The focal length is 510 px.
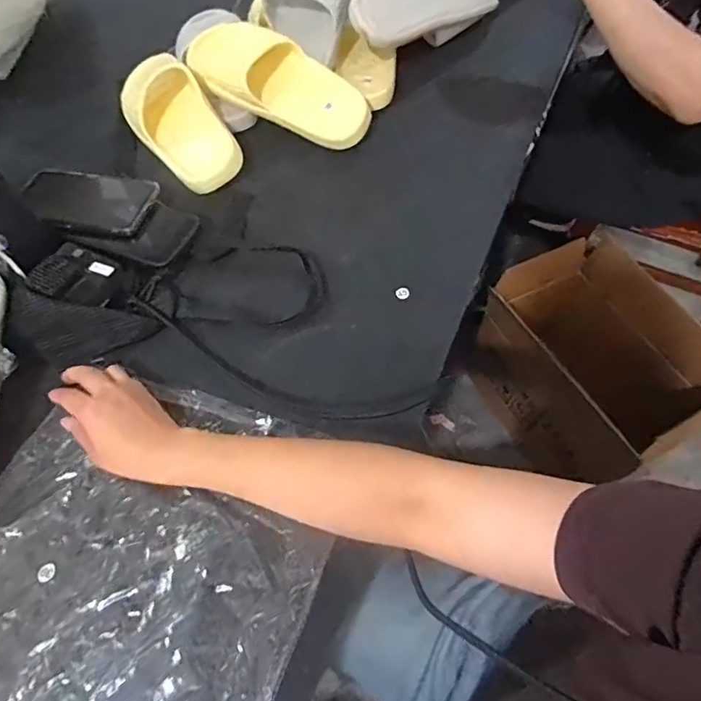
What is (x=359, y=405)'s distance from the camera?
0.472 metres

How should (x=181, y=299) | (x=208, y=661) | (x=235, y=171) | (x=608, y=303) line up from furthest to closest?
1. (x=608, y=303)
2. (x=235, y=171)
3. (x=181, y=299)
4. (x=208, y=661)

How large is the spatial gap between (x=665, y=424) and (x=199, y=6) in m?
1.235

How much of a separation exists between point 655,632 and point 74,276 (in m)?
0.541

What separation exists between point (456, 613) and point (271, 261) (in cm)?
44.1

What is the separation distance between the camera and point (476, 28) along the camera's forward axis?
0.750m

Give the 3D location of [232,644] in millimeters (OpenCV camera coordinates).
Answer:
(-87, 213, 393)

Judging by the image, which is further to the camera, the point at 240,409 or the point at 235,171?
the point at 235,171

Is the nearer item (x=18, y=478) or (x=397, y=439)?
(x=18, y=478)

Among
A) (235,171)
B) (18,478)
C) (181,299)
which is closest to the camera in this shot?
(18,478)

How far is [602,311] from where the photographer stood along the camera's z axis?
1141mm

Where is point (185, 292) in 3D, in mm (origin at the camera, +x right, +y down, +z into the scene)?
(-176, -63, 539)

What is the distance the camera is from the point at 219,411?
47.5 cm

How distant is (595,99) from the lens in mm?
977

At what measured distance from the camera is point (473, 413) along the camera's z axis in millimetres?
1311

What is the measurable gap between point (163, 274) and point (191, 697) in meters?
0.375

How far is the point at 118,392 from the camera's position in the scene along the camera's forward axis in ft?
1.452

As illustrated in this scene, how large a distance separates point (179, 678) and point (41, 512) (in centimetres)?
18.1

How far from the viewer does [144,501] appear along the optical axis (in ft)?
1.465

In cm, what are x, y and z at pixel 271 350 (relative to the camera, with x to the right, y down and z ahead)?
(-7.9, -0.1, 51.2)

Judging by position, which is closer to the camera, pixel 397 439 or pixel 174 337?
pixel 174 337

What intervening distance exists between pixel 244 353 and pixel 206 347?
1.53 inches

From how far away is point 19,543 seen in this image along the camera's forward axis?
434 mm
